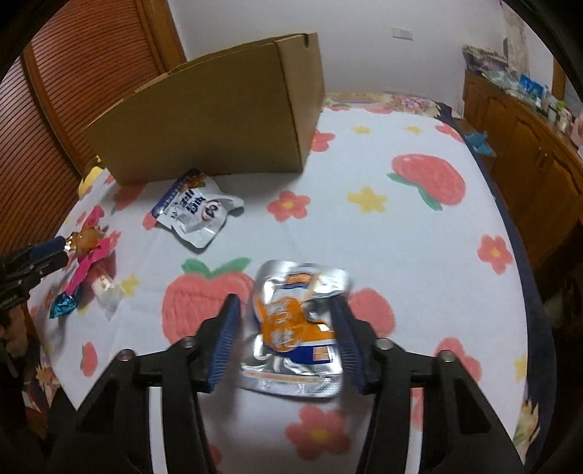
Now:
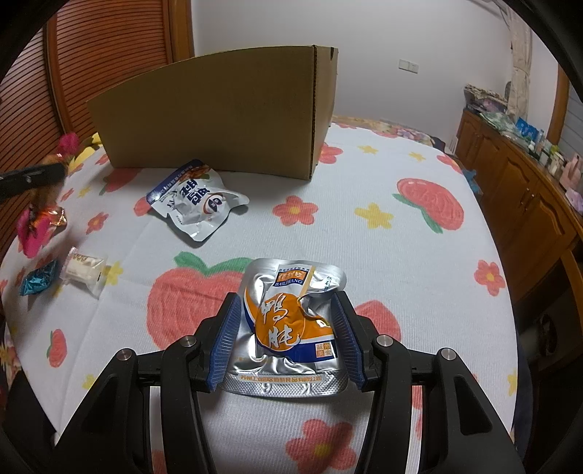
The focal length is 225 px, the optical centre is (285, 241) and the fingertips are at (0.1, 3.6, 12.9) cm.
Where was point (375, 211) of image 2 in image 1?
[369, 194]
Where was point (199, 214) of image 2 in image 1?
[199, 222]
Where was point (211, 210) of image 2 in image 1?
[209, 217]
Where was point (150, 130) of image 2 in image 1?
[145, 148]
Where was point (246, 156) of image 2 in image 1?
[237, 158]
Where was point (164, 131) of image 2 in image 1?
[158, 147]
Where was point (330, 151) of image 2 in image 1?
[322, 138]
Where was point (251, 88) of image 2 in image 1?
[227, 94]
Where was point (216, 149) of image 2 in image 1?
[210, 156]
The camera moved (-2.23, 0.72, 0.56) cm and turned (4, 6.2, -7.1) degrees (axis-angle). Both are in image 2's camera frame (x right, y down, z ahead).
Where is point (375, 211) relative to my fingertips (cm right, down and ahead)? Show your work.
Match in image 1: (369, 194)
Lens distortion: small
Without the rotation = (369, 194) rotated by (-4, -6.2, 7.1) degrees = (345, 220)
Disparity in x = 345 - 375 = -30 px
Pixels from centre = 345 - 285 = 60 px
Depth = (focal length * move right - pixels from centre * move ahead) / disparity = (225 * (-2.23) - 60 * 0.56) / (-30) = (-501.75 - 33.6) / (-30) = -535.35 / (-30) = 17.8 cm
Right of the camera ~ 7.7 cm
Down from the camera ~ -2.6 cm
From the fingertips = (right, down, depth) - fingertips = (7.7, -2.6, 17.8) - (0.1, 3.6, 12.9) = (7.6, -6.2, 4.9) cm
Between the fingers? no
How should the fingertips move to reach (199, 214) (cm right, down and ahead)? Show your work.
Match in image 1: (199, 222)
Lens distortion: small
Without the rotation = (199, 222) rotated by (-4, -6.2, 7.1) degrees = (173, 225)
Disparity in x = 173 - 199 = -26 px
Pixels from centre = 173 - 285 = -112 px
Depth = (focal length * move right - pixels from centre * move ahead) / disparity = (225 * (-2.23) - (-112) * 0.56) / (-26) = (-501.75 - (-62.72)) / (-26) = -439.03 / (-26) = 16.9 cm
Right of the camera ~ -6.8 cm
Down from the camera ~ -2.1 cm
From the fingertips = (right, down, depth) - fingertips = (-6.8, -2.1, 16.9) - (0.1, 3.6, 12.9) = (-6.9, -5.7, 4.0) cm
Between the fingers? no
